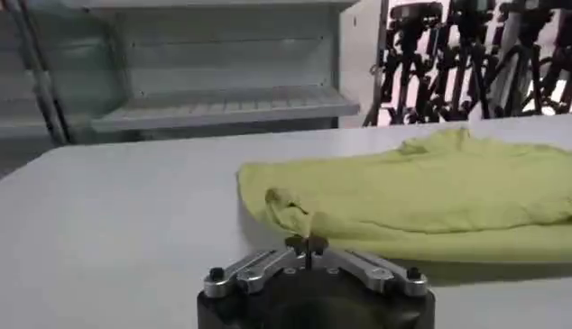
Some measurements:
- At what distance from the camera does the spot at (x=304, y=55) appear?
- The camera is 131.3 cm from the spot at (x=304, y=55).
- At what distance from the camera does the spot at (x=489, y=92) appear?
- The camera is 142.9 cm from the spot at (x=489, y=92).
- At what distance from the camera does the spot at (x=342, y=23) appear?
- The camera is 128.1 cm from the spot at (x=342, y=23).
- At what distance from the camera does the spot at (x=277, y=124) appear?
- The camera is 136.1 cm from the spot at (x=277, y=124).
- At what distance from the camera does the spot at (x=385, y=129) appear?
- The camera is 60.1 cm from the spot at (x=385, y=129).
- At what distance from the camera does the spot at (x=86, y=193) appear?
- The camera is 39.2 cm from the spot at (x=86, y=193).
